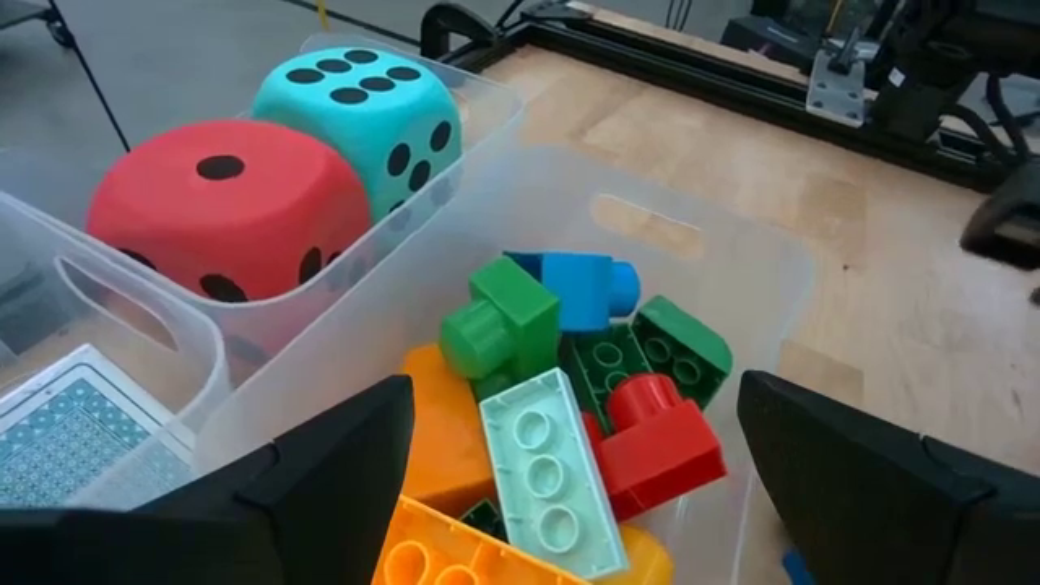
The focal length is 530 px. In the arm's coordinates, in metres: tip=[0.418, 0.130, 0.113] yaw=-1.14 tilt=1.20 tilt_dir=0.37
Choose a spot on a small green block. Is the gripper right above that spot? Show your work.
Small green block: at (489, 517)
Going straight down, the gripper lands at: (521, 544)
Offset right in the image ≈ -0.009 m
Offset up in the image ≈ 0.012 m
Image right, in the arm's axes = (cos(yaw), sin(yaw)) = (cos(-1.14), sin(-1.14)) = (0.418, -0.909)
Image up, in the arm's axes = (-sin(yaw), cos(yaw)) = (0.909, 0.418)
Move = offset right × image right + offset up × image up = -0.009 × (0.418, -0.909) + 0.012 × (0.909, 0.418) = (0.007, 0.013) m
New position = tip + move = (0.418, 0.130) + (0.007, 0.013) = (0.425, 0.143) m
Length of the move = √(0.007² + 0.013²) = 0.015 m
Lined up (within 0.02 m)? 0.015 < 0.02, so yes
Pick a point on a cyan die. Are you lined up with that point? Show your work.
Cyan die: at (355, 96)
Going straight down, the gripper lands at: (521, 544)
Offset right in the image ≈ -0.087 m
Offset up in the image ≈ 0.172 m
Image right, in the arm's axes = (cos(yaw), sin(yaw)) = (cos(-1.14), sin(-1.14)) = (0.418, -0.909)
Image up, in the arm's axes = (-sin(yaw), cos(yaw)) = (0.909, 0.418)
Move = offset right × image right + offset up × image up = -0.087 × (0.418, -0.909) + 0.172 × (0.909, 0.418) = (0.120, 0.151) m
New position = tip + move = (0.418, 0.130) + (0.120, 0.151) = (0.538, 0.281) m
Length of the move = √(0.120² + 0.151²) = 0.193 m
Lined up (within 0.02 m)? 0.193 ≥ 0.02, so no
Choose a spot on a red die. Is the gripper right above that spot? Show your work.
Red die: at (229, 203)
Going straight down, the gripper lands at: (521, 544)
Offset right in the image ≈ -0.112 m
Offset up in the image ≈ 0.090 m
Image right, in the arm's axes = (cos(yaw), sin(yaw)) = (cos(-1.14), sin(-1.14)) = (0.418, -0.909)
Image up, in the arm's axes = (-sin(yaw), cos(yaw)) = (0.909, 0.418)
Move = offset right × image right + offset up × image up = -0.112 × (0.418, -0.909) + 0.090 × (0.909, 0.418) = (0.035, 0.139) m
New position = tip + move = (0.418, 0.130) + (0.035, 0.139) = (0.453, 0.269) m
Length of the move = √(0.035² + 0.139²) = 0.143 m
Lined up (within 0.02 m)? 0.143 ≥ 0.02, so no
